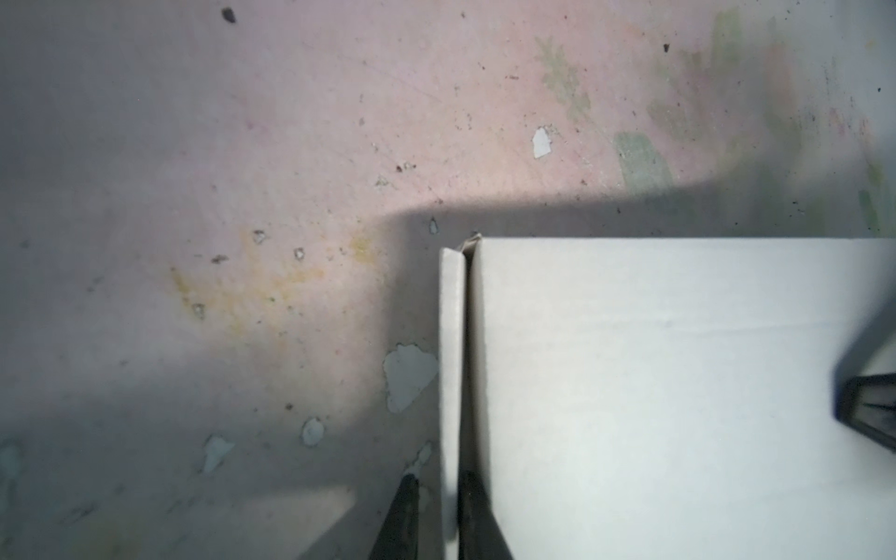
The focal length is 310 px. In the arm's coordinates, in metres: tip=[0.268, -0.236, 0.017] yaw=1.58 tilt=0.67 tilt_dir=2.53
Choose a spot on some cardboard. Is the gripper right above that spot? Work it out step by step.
Cardboard: pixel (661, 440)
Where the gripper would land: (432, 488)
Offset right in the image ~ 0.081 m
Offset up in the image ~ 0.007 m
Image right, in the arm's axes = (cos(yaw), sin(yaw)) = (cos(1.58), sin(1.58)) = (-0.009, 1.000)
Image up, in the arm's axes = (-sin(yaw), cos(yaw)) = (-1.000, -0.009)
Move = offset right * image right + offset up * image up = 0.081 * (-0.009, 1.000) + 0.007 * (-1.000, -0.009) = (-0.008, 0.081) m
New position = tip + move = (0.268, -0.236) + (-0.008, 0.081) = (0.260, -0.155) m
Distance to move = sqrt((-0.008)**2 + 0.081**2) = 0.081 m
Lined up (within 0.02 m)? 0.081 >= 0.02, so no
